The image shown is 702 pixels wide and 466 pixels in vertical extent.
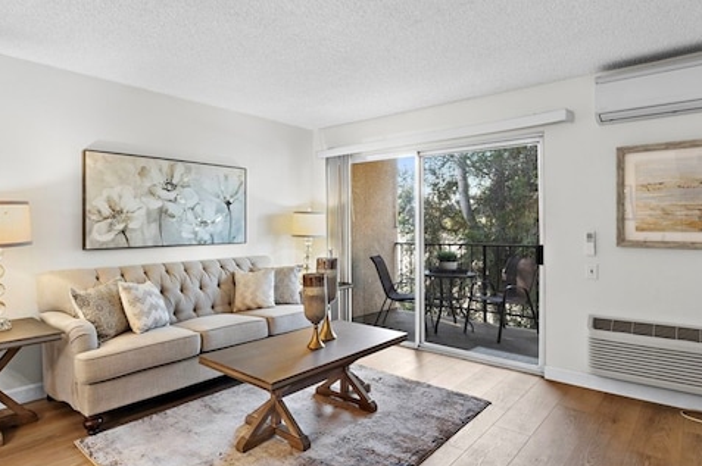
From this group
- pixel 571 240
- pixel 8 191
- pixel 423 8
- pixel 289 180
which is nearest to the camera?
pixel 423 8

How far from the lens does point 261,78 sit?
11.4 feet

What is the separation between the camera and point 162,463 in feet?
7.38

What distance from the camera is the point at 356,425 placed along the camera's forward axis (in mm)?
2697

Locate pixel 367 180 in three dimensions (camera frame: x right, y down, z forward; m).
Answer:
(0.19, -0.64, 5.28)

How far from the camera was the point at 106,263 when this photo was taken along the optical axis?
3.53 m

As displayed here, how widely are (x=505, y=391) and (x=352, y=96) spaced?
279cm

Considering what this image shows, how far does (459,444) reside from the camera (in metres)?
2.51

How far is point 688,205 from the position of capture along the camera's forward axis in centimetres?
301

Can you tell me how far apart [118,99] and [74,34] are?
969 mm

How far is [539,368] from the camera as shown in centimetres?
372

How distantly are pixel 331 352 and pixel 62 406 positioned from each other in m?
2.00

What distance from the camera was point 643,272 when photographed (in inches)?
127

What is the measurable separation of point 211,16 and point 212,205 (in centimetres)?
211

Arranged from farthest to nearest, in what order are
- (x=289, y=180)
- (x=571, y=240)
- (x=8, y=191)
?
(x=289, y=180) > (x=571, y=240) > (x=8, y=191)

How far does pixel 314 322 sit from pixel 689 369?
2539mm

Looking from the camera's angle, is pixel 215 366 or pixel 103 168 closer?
pixel 215 366

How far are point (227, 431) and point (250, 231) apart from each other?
239 centimetres

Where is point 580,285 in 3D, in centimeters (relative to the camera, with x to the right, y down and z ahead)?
(182, 42, 350)

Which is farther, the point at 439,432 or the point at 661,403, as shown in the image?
the point at 661,403

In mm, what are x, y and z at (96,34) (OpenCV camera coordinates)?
(-1571, -1224, 2637)

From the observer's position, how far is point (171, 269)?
3699 millimetres

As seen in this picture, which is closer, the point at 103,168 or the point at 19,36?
the point at 19,36
